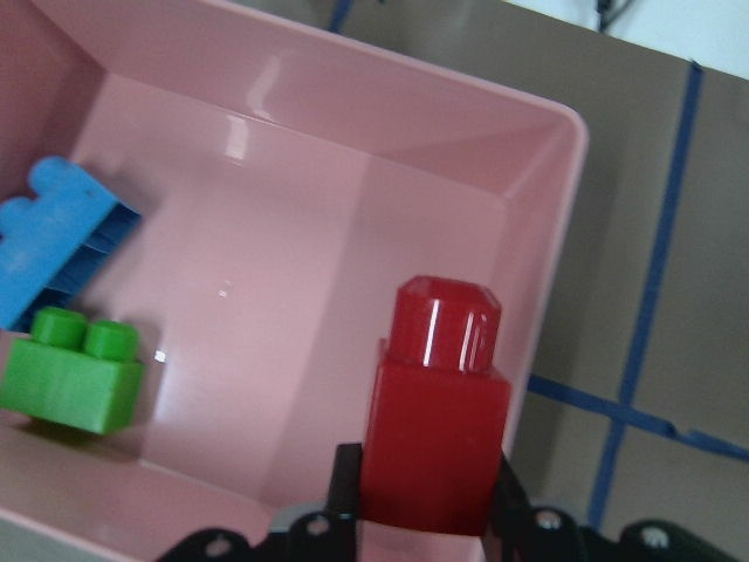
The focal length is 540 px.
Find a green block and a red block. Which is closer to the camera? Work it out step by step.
Green block: at (74, 375), depth ~ 29.5 cm
Red block: at (433, 445), depth ~ 12.8 cm
Depths: 12.8 < 29.5
Closer to the camera: red block
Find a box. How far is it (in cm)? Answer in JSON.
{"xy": [306, 169], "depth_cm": 34.6}
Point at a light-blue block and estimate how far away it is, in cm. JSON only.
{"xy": [61, 234], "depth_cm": 30.3}
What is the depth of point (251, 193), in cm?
34.3
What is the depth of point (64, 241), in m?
0.303
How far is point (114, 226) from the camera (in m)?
0.325
